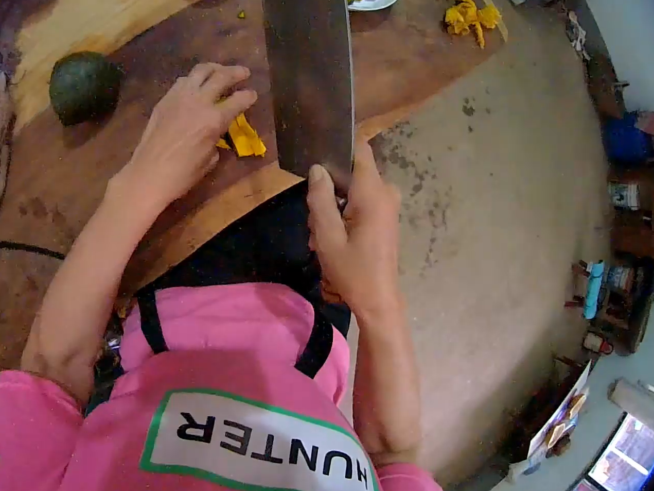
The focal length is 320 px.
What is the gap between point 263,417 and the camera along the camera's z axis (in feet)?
0.722

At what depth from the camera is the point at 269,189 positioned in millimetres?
371

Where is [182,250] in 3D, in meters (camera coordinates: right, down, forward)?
(-0.172, 0.009, 0.350)

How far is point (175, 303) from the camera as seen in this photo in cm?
34.4

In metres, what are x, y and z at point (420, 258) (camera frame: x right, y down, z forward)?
(0.372, 0.057, 1.220)

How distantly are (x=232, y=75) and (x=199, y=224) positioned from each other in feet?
0.589

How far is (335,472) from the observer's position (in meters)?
0.205

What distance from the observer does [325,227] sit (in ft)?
0.739

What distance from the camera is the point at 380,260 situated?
225 millimetres

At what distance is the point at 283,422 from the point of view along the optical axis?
0.226 m

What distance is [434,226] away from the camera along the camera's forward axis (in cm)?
120.8

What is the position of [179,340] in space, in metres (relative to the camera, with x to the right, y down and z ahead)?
(-0.160, 0.113, 0.320)

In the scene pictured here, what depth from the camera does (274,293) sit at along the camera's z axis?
390mm
